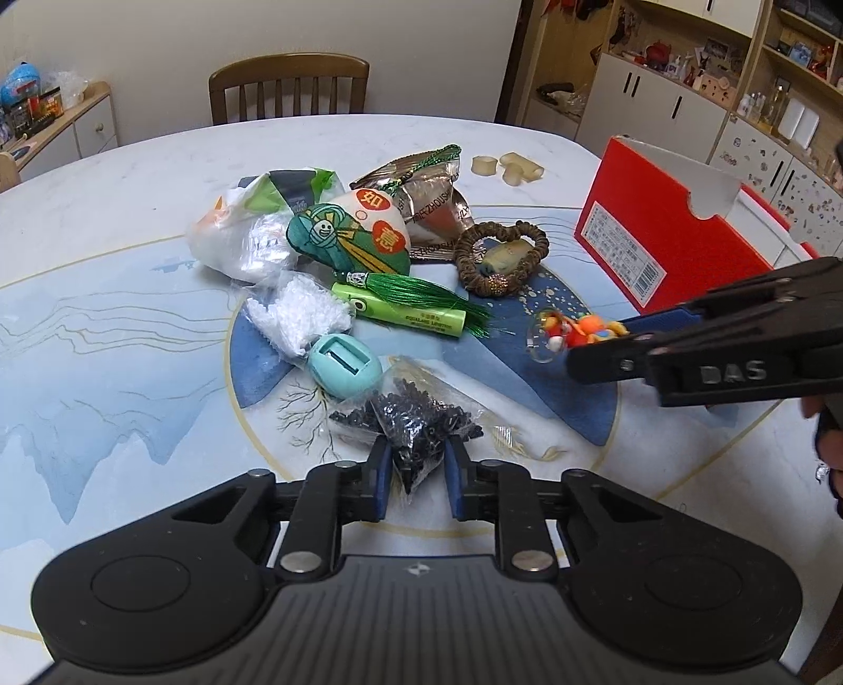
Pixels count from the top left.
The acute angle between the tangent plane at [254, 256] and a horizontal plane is 42°.
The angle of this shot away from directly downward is 42°.
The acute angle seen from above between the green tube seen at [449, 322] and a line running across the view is 10°.
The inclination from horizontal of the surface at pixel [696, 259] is 90°.
